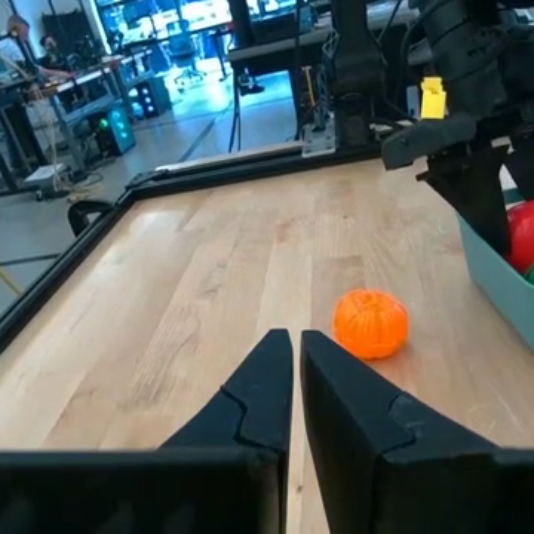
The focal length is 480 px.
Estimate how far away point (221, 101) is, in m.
4.924
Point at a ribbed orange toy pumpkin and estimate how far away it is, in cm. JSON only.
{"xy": [371, 316], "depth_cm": 32.6}
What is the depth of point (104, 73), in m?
4.334
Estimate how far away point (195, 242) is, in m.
0.595
